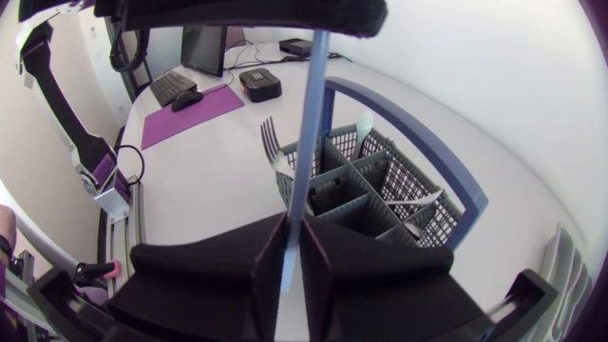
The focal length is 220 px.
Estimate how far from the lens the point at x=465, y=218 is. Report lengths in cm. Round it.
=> about 11 centimetres
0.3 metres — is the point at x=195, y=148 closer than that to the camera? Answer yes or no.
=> no
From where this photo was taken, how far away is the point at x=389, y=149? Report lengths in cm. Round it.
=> about 28 centimetres
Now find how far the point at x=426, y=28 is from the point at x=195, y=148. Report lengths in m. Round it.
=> about 0.79 metres
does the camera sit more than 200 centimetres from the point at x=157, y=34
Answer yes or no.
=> yes
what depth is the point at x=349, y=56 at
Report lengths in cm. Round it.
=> about 90 centimetres
